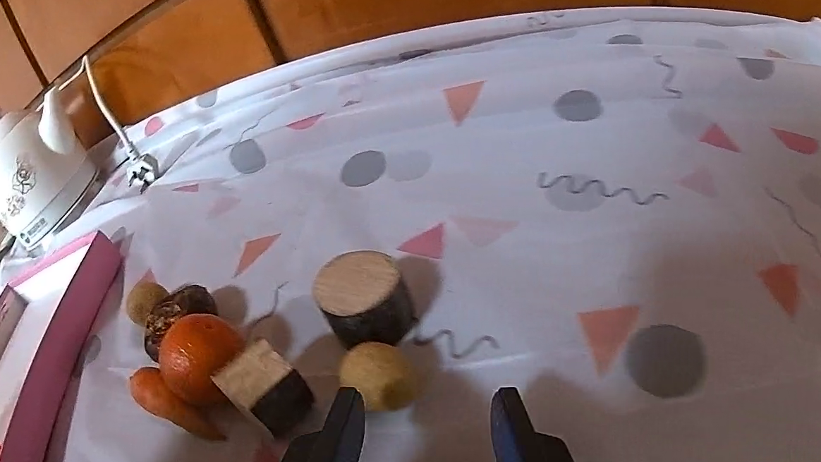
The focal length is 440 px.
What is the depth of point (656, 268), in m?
0.162
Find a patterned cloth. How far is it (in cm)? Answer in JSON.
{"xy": [754, 285], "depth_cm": 14.1}
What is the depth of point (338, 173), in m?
0.264
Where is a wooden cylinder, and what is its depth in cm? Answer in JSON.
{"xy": [366, 306], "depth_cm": 15.6}
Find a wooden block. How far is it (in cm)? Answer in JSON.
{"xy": [264, 380], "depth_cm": 13.9}
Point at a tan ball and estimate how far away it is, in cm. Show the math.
Pixel: (380, 377)
Edge pixels: (349, 350), (409, 403)
Size in pixels = √((409 − 349)² + (403 − 350)²) = 80 px
Physical size ≈ 2.7 cm
Depth = focal length × physical size ÷ size in pixels = 440 × 2.7 ÷ 80 = 14.8 cm
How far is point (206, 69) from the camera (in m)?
0.399
